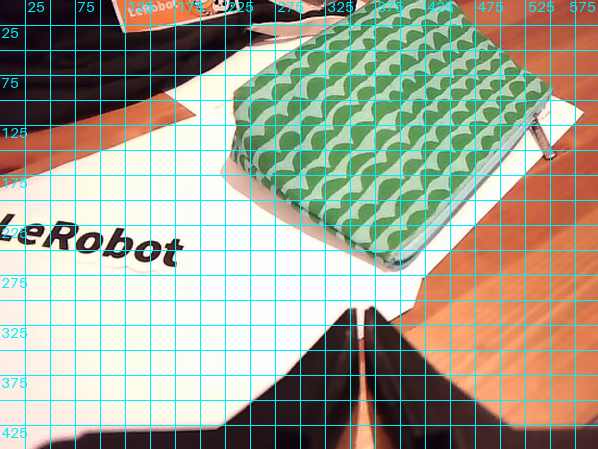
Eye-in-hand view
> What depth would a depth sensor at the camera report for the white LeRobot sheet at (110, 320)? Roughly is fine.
About 29cm.
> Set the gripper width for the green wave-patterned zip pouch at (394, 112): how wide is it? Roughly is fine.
About 14cm.
